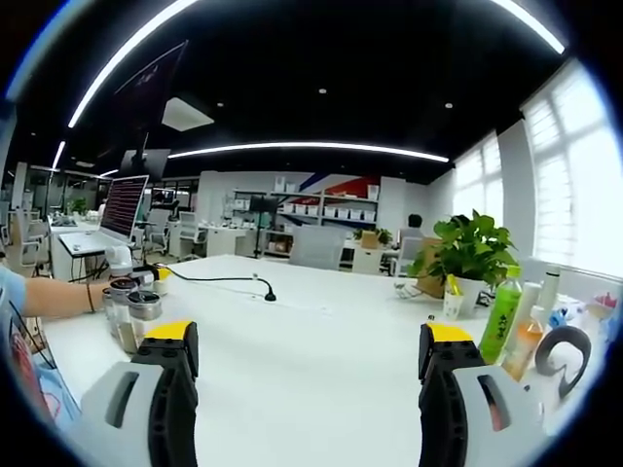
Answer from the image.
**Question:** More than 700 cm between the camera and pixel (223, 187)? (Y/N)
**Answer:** N

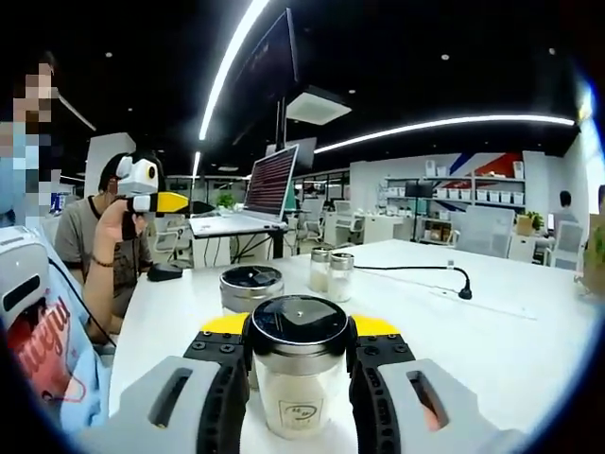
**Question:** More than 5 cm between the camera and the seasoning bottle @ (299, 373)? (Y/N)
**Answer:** Y

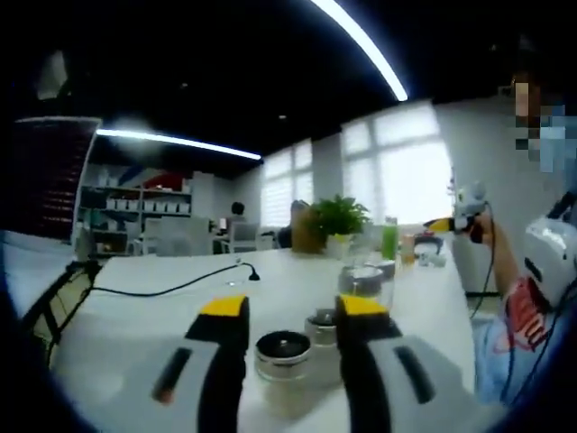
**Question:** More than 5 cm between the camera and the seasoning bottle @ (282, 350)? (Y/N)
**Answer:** Y

